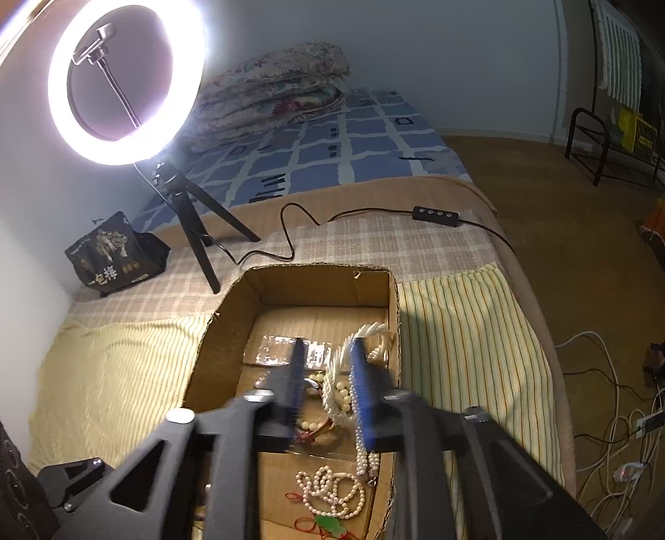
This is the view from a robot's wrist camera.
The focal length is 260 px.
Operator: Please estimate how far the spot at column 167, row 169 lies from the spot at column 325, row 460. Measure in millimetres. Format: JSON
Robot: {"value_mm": 383}
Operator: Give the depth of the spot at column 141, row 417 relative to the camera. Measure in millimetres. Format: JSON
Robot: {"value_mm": 234}
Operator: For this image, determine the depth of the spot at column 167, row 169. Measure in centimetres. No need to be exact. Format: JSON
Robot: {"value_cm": 28}
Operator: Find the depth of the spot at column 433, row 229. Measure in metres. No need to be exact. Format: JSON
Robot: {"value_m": 0.35}
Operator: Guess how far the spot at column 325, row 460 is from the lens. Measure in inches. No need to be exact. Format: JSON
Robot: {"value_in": 7}
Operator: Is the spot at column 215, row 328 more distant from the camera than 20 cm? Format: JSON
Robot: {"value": true}
